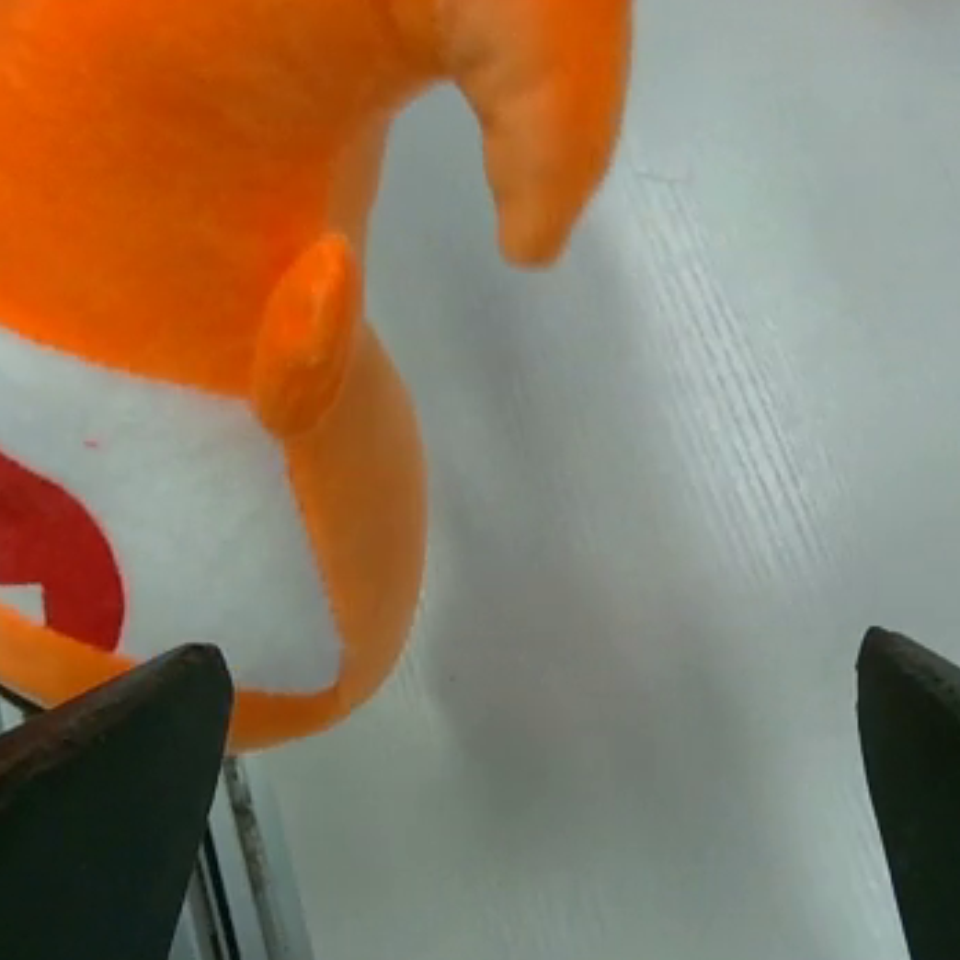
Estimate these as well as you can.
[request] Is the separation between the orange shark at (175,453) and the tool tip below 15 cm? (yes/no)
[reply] Yes
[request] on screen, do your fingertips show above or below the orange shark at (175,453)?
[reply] Below
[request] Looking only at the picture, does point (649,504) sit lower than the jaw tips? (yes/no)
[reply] No
